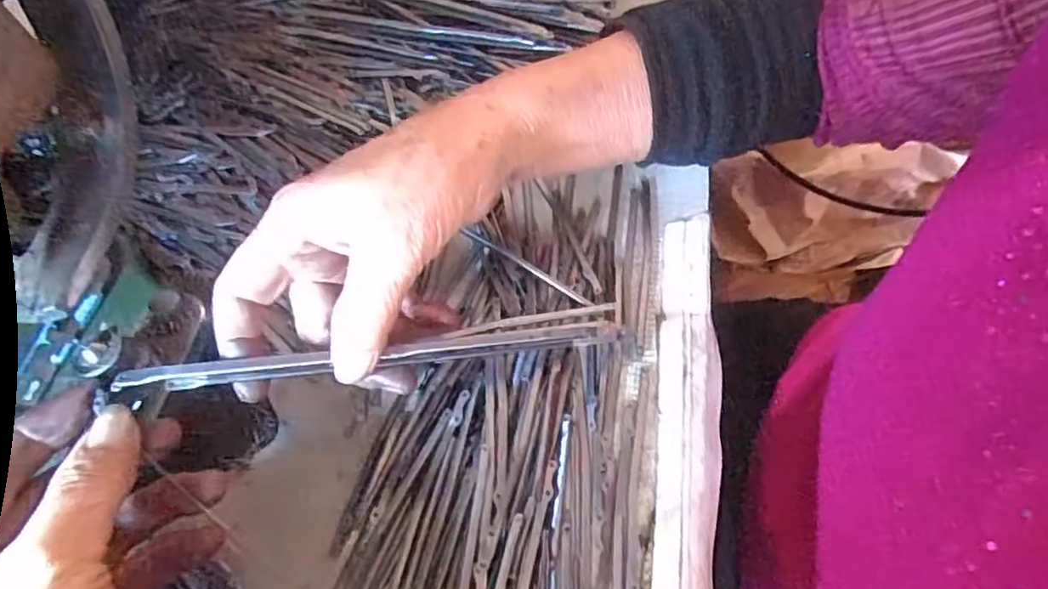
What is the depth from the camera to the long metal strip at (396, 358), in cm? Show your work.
Edges: (111, 390), (617, 322)
True size parallel to the image plane ~ 19.8 cm
Size in the image = sqrt((617 - 111)**2 + (390 - 322)**2) = 511 px
Focal length ~ 630 px
Distance from the camera = focal length * true size / size in the image = 630 * 19.8 / 511 = 24.4 cm
